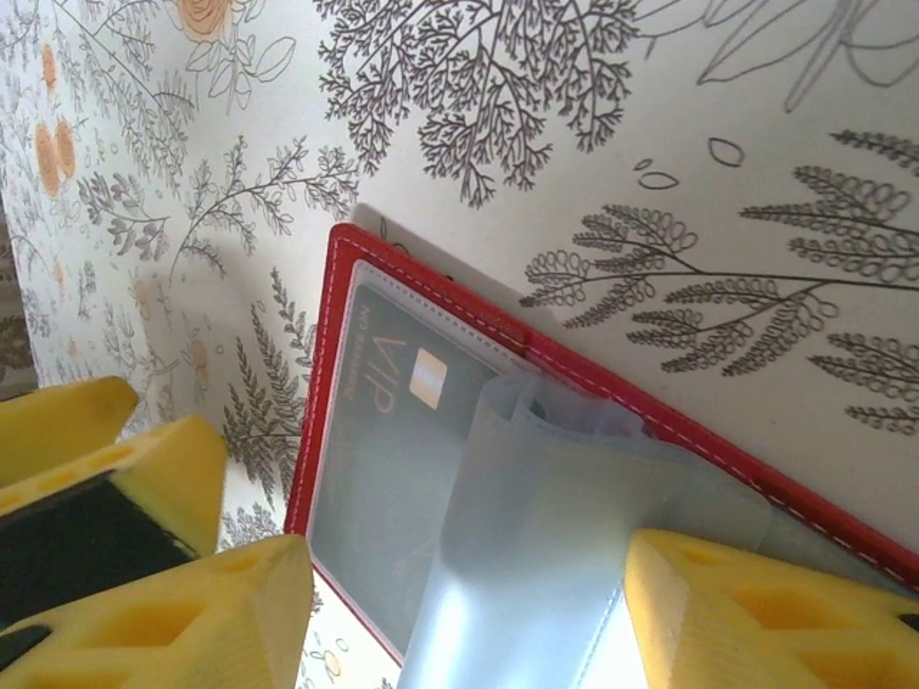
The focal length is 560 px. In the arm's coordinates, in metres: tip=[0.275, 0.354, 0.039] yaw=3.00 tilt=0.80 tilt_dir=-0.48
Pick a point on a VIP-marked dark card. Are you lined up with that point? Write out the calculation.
VIP-marked dark card: at (376, 465)
Where the gripper would land, going straight down: (482, 550)
Error right in the image ≈ -0.050 m
Error up in the image ≈ -0.004 m
Image right, in the arm's axes = (cos(yaw), sin(yaw)) = (cos(3.00), sin(3.00)) = (-0.990, 0.141)
Image up, in the arm's axes = (-sin(yaw), cos(yaw)) = (-0.141, -0.990)
Move = error right · image right + error up · image up = -0.050 · (-0.990, 0.141) + (-0.004) · (-0.141, -0.990) = (0.050, -0.003) m
Goal = tip + move = (0.275, 0.354) + (0.050, -0.003) = (0.325, 0.351) m
Length of the move = √(0.050² + (-0.003)²) = 0.050 m
Lined up (within 0.02 m)? 0.050 ≥ 0.02, so no
